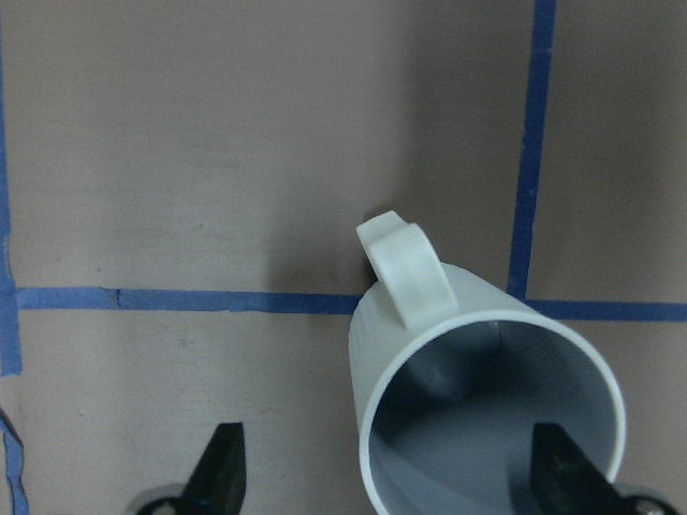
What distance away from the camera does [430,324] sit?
14.4 cm

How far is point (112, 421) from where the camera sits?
0.782ft

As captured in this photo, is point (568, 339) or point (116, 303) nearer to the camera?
point (568, 339)

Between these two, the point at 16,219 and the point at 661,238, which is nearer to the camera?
the point at 16,219

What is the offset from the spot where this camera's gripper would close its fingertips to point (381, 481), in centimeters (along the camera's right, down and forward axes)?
(-0.1, 1.5, 0.2)

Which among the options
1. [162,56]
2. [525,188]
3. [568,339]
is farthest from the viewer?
[525,188]

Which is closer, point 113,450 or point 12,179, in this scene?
point 12,179

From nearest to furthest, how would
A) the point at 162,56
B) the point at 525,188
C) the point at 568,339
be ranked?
the point at 568,339 → the point at 162,56 → the point at 525,188

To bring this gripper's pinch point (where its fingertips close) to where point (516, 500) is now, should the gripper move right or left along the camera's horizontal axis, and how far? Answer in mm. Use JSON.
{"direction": "right", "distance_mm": 49}

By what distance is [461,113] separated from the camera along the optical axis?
0.740 feet

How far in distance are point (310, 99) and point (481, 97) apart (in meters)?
0.077

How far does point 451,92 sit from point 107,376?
0.206 metres

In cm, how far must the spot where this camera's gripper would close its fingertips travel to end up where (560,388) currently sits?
7.5

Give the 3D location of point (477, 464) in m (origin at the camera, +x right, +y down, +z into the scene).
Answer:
(0.053, 0.083, 0.203)

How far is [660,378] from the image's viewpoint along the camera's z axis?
0.838 ft

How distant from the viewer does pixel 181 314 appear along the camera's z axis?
0.232 meters

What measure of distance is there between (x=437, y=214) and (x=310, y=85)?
81mm

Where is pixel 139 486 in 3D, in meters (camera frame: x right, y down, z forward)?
(-0.102, 0.112, 0.245)

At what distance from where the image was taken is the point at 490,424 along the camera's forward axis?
21.9cm

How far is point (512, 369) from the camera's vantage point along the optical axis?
0.228m

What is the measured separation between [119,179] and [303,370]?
0.121 meters

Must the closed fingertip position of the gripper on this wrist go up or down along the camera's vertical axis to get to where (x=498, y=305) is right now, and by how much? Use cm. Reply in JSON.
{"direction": "up", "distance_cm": 4.3}

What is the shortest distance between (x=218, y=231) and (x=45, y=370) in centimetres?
10.5

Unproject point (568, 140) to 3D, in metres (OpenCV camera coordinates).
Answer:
(0.103, -0.055, 0.231)

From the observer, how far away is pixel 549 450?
134 millimetres

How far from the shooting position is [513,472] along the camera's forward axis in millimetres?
190

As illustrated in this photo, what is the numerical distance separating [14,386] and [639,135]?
0.315 m
